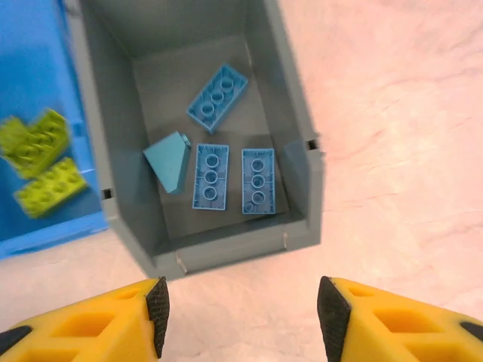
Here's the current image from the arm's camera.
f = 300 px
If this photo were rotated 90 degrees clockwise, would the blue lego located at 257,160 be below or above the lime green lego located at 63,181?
Below
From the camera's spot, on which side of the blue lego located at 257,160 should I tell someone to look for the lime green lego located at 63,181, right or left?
Left
